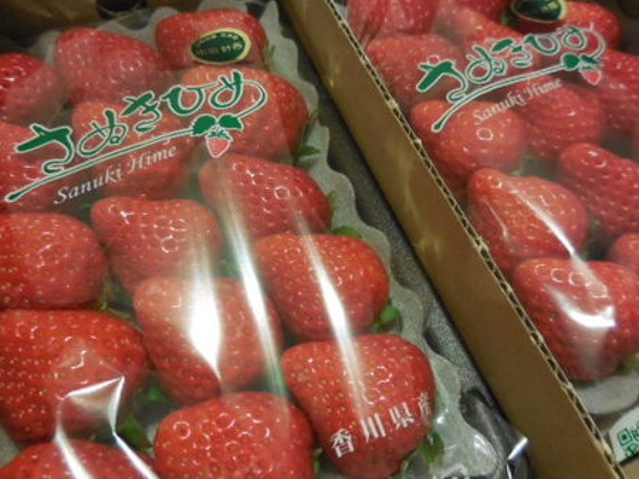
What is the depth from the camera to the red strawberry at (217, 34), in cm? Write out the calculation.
Edges: (155, 41), (266, 34)
True size across the view ≈ 4.6 cm
Size in pixels = √((266 − 155)² + (41 − 34)²) = 111 px
Focal length ≈ 510 px
Depth = focal length × true size ÷ size in pixels = 510 × 4.6 ÷ 111 = 21.1 cm
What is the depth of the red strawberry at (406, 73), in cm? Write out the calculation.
Edges: (399, 34), (439, 97)
True size across the view ≈ 2.9 cm
Size in pixels = √((439 − 399)² + (97 − 34)²) = 75 px
Depth = focal length × true size ÷ size in pixels = 510 × 2.9 ÷ 75 = 19.7 cm
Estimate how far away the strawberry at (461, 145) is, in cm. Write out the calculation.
Edges: (415, 132), (526, 132)
True size across the view ≈ 4.2 cm
Size in pixels = 526 − 415 = 111 px
Depth = focal length × true size ÷ size in pixels = 510 × 4.2 ÷ 111 = 19.3 cm
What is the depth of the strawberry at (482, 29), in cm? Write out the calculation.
Edges: (455, 9), (518, 39)
True size across the view ≈ 3.0 cm
Size in pixels = √((518 − 455)² + (39 − 9)²) = 70 px
Depth = focal length × true size ÷ size in pixels = 510 × 3.0 ÷ 70 = 21.9 cm
